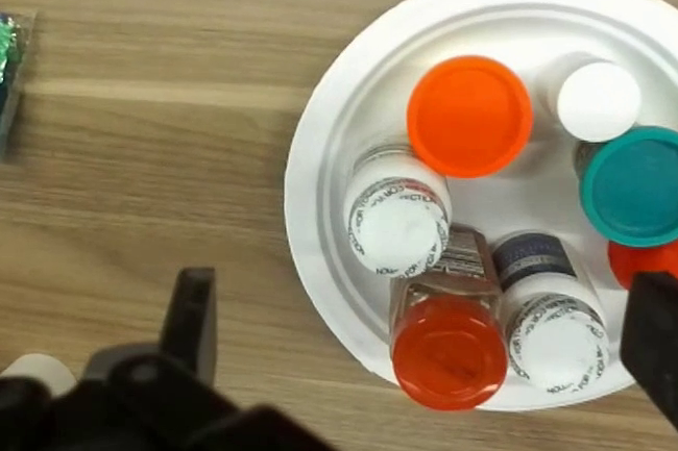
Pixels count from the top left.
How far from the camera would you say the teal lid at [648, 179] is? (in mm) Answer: 317
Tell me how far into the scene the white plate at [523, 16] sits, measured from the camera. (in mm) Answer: 343
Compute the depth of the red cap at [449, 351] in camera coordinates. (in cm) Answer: 29.5
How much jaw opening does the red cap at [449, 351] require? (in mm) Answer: 43
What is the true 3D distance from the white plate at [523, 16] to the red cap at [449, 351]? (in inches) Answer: 6.1
